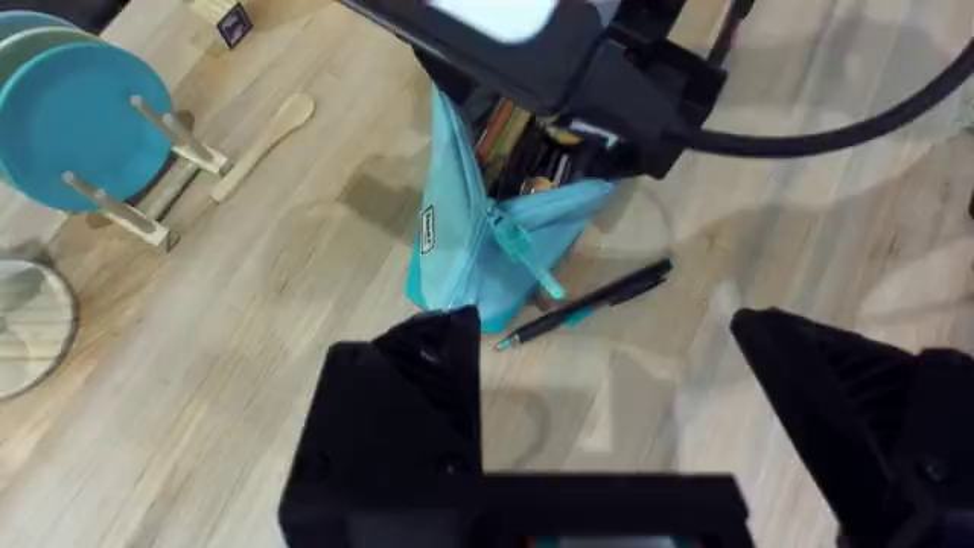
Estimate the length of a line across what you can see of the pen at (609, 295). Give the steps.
Real size ≈ 14.3 cm
Edge pixels: (497, 349), (672, 266)
Size in the image = sqrt((672 - 497)^2 + (349 - 266)^2) = 194 px
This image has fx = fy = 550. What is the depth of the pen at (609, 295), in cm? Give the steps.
Distance from the camera = focal length * real size / size in the image = 550 * 14.3 / 194 = 40.5 cm
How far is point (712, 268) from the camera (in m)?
0.421
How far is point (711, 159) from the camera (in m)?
0.447
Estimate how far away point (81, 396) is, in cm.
38.5
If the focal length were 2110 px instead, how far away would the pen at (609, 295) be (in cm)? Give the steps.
Distance from the camera = focal length * real size / size in the image = 2110 * 14.3 / 194 = 155.5 cm
